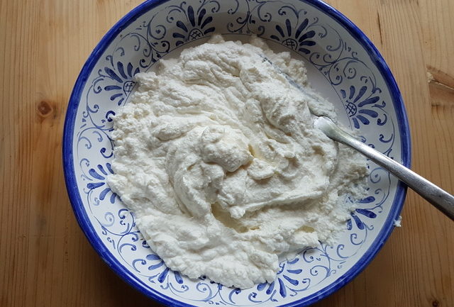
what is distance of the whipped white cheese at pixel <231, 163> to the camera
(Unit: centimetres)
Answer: around 41.0 centimeters
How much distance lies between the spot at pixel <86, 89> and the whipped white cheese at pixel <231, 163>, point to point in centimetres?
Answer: around 11.4 centimeters
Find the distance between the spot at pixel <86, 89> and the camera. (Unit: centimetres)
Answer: around 42.2 centimeters
